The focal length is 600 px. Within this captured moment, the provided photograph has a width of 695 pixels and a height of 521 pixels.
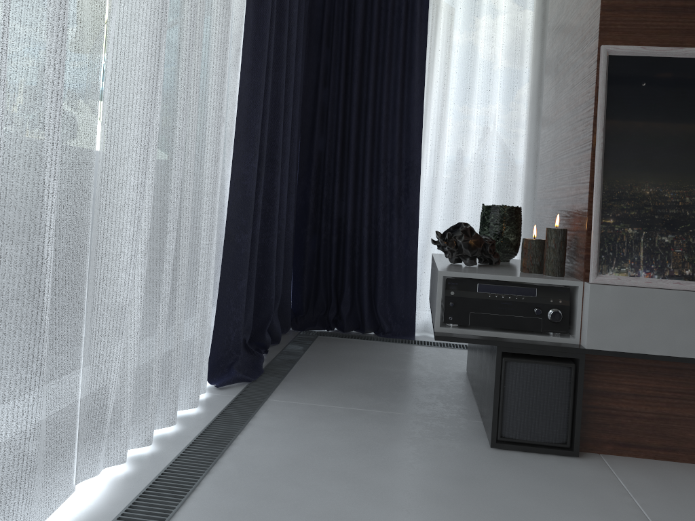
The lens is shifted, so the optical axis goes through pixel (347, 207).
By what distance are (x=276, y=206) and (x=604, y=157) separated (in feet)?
4.59

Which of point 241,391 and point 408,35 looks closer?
point 241,391

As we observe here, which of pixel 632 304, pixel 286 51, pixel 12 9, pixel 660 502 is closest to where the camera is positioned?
pixel 12 9

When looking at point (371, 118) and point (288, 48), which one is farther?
point (371, 118)

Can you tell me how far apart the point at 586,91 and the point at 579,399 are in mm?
934

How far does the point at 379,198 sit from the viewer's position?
3257 millimetres

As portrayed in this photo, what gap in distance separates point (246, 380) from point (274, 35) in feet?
4.72

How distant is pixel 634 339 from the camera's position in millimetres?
1710

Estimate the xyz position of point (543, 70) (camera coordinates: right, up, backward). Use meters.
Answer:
(1.06, 0.74, -3.26)

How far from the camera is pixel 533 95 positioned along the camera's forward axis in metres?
3.28

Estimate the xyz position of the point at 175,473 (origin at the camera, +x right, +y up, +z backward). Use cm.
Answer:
(-42, -65, -146)

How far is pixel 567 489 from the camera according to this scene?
1.52m

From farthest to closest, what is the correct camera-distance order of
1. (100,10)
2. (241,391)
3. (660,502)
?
(241,391) → (660,502) → (100,10)

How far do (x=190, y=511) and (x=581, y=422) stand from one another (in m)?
1.14

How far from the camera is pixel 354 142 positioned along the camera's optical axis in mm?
3249

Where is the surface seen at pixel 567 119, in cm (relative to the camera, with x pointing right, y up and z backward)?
(77, 31, -211)

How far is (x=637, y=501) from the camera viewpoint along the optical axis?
1.48 m

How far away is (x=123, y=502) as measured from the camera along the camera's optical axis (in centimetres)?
131

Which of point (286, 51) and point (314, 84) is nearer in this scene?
point (286, 51)

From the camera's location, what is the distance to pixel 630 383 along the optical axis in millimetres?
1763

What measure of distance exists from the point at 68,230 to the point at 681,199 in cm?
161

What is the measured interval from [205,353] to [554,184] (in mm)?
1406

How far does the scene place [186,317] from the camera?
1880 mm
